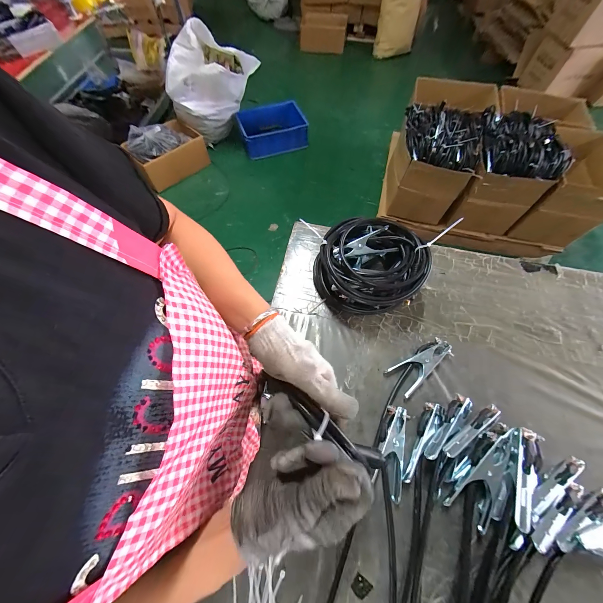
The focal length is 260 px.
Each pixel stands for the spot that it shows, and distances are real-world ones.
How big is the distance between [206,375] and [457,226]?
5.137ft

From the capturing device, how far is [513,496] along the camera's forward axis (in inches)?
14.18

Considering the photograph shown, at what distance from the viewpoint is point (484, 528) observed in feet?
1.23

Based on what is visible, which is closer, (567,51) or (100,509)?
(100,509)

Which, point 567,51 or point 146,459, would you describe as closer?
point 146,459

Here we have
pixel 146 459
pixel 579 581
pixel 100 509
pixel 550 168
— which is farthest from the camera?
pixel 550 168

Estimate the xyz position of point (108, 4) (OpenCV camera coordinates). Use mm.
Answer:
(-1056, -1632, 1418)

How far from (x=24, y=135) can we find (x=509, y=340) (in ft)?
2.32

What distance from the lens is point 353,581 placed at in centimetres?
36.5

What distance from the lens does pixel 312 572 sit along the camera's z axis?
37.3cm

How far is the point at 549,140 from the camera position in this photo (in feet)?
3.39

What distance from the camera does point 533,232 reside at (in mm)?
1278

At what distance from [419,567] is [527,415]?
1.000ft

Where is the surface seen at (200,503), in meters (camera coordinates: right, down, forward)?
(-0.095, 0.190, 0.242)

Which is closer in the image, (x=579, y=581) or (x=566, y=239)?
(x=579, y=581)

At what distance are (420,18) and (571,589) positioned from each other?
297.7cm

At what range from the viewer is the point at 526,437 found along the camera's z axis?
38.8 cm

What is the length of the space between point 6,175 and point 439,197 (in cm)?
147.5

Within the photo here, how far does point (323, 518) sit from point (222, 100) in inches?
86.40

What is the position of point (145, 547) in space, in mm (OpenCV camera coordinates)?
(-106, 167, 175)

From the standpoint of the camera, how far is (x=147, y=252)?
0.651ft

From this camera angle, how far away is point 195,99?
1767 mm

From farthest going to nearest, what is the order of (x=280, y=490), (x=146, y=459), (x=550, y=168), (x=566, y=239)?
(x=566, y=239)
(x=550, y=168)
(x=280, y=490)
(x=146, y=459)
